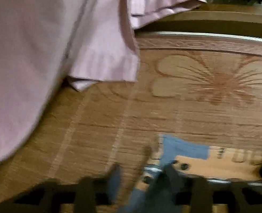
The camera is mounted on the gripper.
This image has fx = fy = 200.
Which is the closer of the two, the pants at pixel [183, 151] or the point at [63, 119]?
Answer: The pants at pixel [183, 151].
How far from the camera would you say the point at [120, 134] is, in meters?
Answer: 0.228m.
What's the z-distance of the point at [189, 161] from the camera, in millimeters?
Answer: 176mm.
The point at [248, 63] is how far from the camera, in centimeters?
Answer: 25.3cm.
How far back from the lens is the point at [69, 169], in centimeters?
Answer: 21.4cm.
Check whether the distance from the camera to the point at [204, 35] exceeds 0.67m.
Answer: No.
